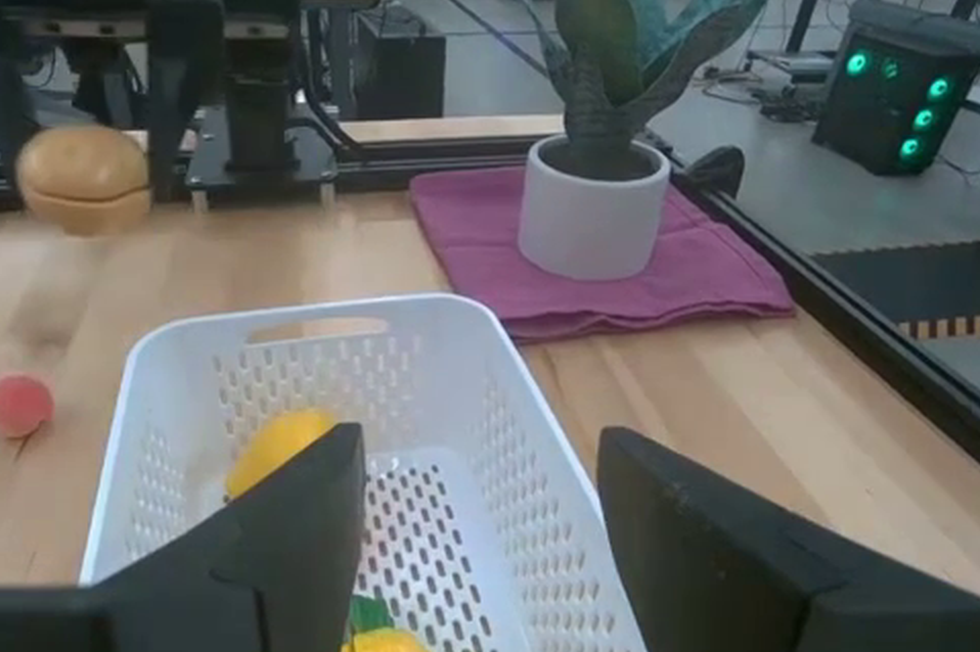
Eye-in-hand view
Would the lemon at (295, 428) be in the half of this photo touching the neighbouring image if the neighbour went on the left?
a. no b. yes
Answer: b.
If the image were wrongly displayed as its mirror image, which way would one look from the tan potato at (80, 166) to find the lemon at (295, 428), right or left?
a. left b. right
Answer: a.
